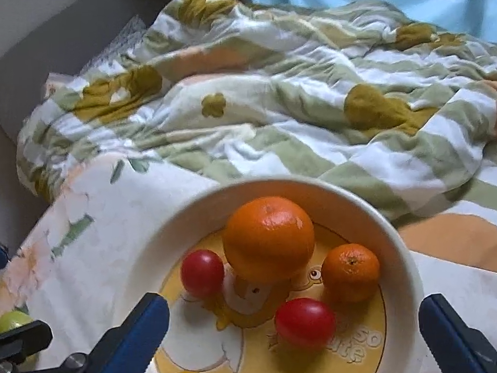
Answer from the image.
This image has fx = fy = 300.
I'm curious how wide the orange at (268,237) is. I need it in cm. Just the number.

5.6

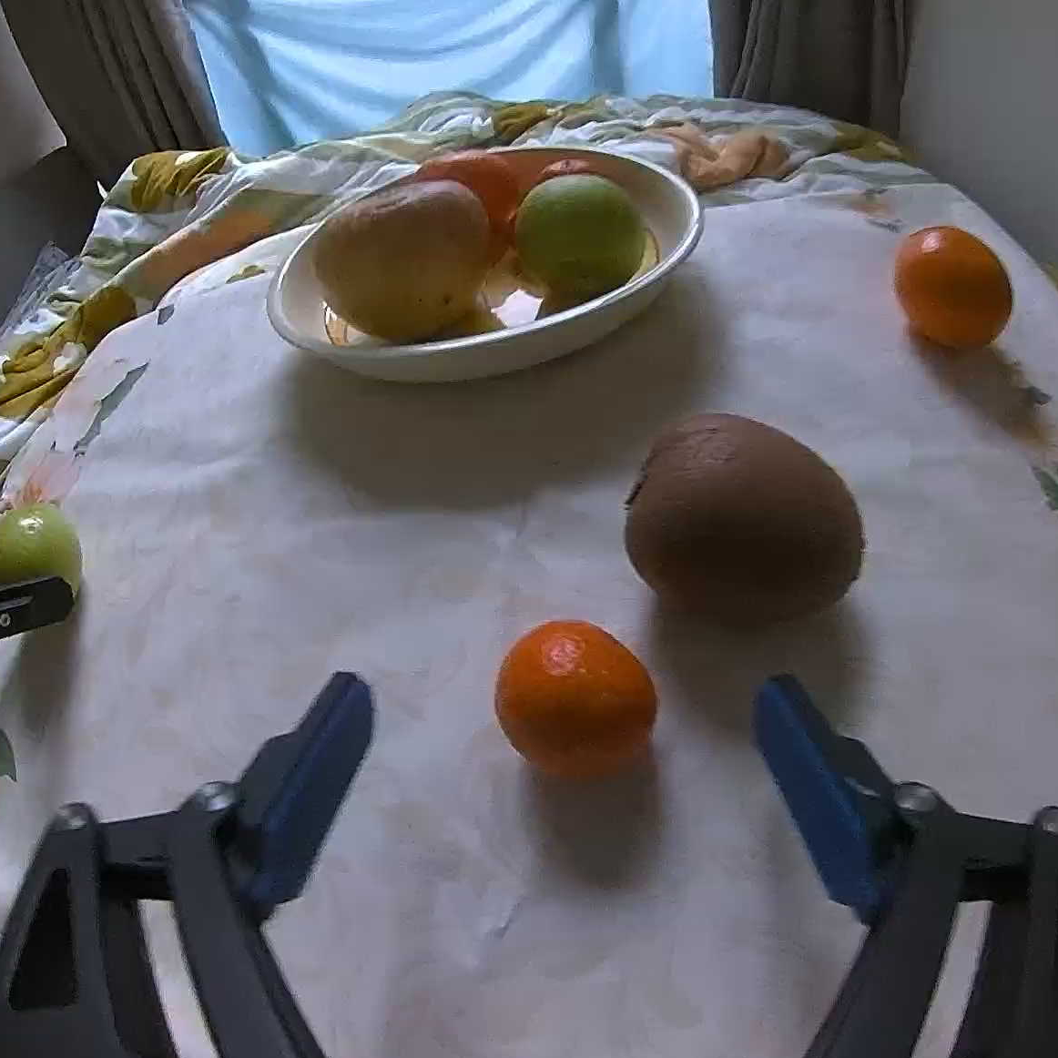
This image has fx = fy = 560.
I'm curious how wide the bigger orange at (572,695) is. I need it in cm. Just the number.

3.6

